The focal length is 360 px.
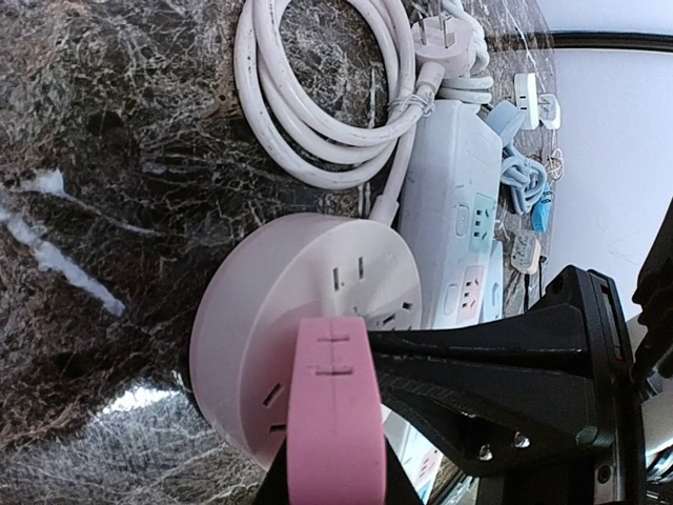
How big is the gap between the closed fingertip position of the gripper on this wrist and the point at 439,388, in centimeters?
3.3

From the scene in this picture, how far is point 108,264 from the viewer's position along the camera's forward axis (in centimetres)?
8.7

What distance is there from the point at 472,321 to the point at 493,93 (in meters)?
0.203

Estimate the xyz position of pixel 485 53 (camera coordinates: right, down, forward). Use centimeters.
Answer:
(9.2, -11.7, 17.5)

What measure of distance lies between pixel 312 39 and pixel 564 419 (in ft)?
0.510

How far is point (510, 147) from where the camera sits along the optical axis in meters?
0.256

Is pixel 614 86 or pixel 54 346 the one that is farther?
pixel 614 86

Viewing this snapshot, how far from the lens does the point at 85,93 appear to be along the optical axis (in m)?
0.073

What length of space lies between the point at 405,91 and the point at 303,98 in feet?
0.215

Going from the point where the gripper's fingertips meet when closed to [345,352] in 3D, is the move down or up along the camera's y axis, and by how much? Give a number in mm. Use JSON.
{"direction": "up", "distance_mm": 31}

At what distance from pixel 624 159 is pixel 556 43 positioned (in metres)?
0.288

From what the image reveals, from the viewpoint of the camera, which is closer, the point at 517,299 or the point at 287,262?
the point at 287,262

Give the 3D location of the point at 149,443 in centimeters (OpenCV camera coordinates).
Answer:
(-6.1, 6.5, 10.1)

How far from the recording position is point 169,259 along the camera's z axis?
10.1 cm

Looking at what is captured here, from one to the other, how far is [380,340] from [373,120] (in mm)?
102

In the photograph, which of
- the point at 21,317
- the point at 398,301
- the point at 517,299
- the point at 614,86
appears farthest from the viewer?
the point at 614,86

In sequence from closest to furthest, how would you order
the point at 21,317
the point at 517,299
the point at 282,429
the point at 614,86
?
the point at 21,317, the point at 282,429, the point at 517,299, the point at 614,86

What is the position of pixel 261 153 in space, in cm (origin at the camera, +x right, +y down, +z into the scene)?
(-2.3, -3.4, 11.9)

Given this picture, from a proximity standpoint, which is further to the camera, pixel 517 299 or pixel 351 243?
pixel 517 299

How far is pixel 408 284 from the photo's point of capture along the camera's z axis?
0.140 meters

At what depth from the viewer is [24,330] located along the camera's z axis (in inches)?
2.76

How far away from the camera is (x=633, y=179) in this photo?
0.542m

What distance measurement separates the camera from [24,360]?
7.0cm

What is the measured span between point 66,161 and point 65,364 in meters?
0.055

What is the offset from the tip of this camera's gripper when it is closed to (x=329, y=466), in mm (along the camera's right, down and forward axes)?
(-2, -14, -32)

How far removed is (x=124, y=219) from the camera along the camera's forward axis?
3.49 inches

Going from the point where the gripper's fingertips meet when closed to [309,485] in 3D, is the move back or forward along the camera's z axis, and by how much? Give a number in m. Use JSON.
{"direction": "back", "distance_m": 0.034}
